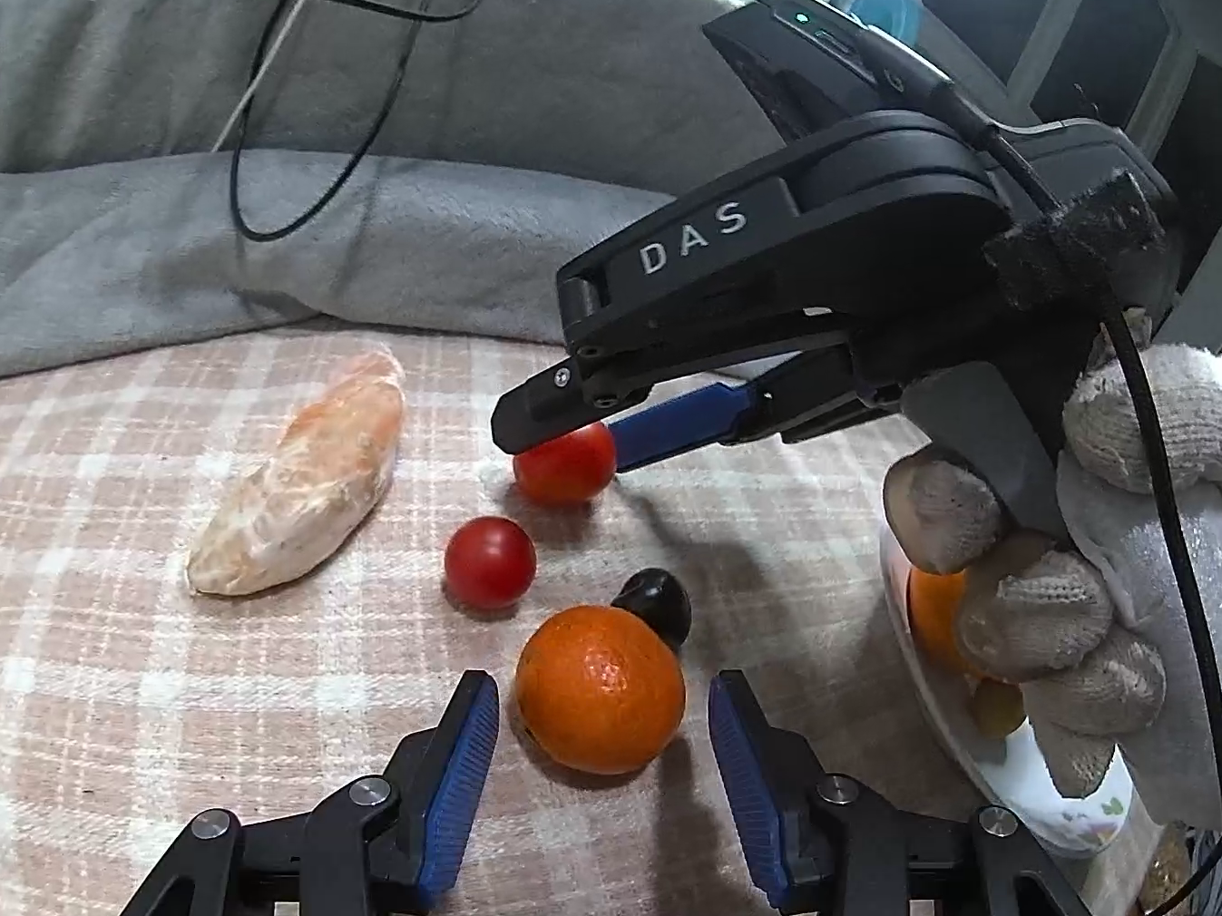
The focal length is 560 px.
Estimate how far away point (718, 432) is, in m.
0.172
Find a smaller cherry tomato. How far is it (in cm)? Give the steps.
Location: (491, 553)
Opposite edges: (490, 516), (490, 609)
Size in pixels = 609 − 516 = 93 px
True size ≈ 2.5 cm
Distance from the camera = focal length × true size ÷ size in pixels = 560 × 2.5 ÷ 93 = 15.1 cm
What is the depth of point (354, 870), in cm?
6.0
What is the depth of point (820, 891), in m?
0.063
